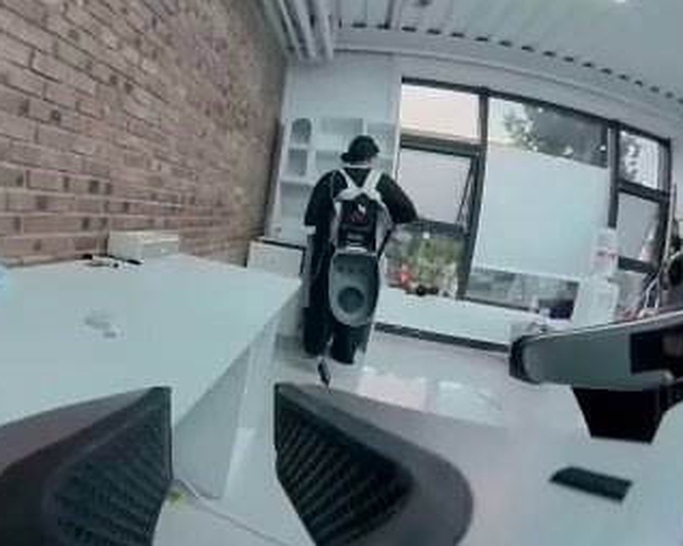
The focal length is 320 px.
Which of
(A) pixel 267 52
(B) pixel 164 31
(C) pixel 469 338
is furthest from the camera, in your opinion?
(C) pixel 469 338

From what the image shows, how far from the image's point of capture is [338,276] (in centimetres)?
192.1

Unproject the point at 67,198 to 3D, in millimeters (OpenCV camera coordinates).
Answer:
(-729, -193, 649)

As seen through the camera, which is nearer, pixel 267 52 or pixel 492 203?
pixel 267 52

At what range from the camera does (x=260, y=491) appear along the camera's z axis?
41.21 inches

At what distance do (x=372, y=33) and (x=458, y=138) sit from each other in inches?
53.27

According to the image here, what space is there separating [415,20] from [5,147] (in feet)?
10.96

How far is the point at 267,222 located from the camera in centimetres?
295.4

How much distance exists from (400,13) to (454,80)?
2.897 ft

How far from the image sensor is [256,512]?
3.124ft

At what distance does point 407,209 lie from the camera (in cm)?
183.1

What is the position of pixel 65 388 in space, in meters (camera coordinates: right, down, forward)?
(-0.284, 0.139, 0.259)

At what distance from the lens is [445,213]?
3452 millimetres

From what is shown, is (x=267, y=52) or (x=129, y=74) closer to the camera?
(x=129, y=74)

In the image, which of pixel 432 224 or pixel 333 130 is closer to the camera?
pixel 333 130

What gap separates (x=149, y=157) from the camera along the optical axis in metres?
1.00

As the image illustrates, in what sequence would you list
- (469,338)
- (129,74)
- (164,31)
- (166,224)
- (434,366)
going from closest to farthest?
(129,74)
(164,31)
(166,224)
(434,366)
(469,338)

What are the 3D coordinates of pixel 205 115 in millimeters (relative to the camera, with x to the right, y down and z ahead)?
(-640, -792, 1387)

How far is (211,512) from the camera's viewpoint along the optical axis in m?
0.88

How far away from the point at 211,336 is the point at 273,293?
0.41 metres

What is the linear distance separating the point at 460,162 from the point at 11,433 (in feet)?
12.36

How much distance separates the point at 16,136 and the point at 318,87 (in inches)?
117.47

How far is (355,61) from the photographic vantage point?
2.93 m
